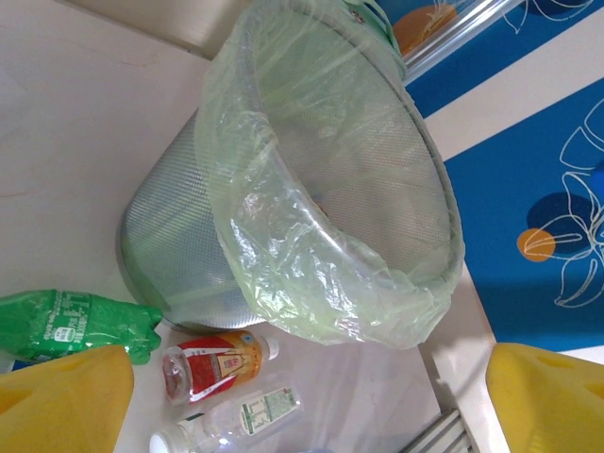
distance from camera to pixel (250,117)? 20.9 centimeters
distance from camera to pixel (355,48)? 36.9 centimeters
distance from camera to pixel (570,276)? 64.2 centimeters
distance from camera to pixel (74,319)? 30.0 centimeters
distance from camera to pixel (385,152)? 42.3 centimeters
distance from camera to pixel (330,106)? 41.4 centimeters
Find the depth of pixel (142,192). 36.6 centimeters
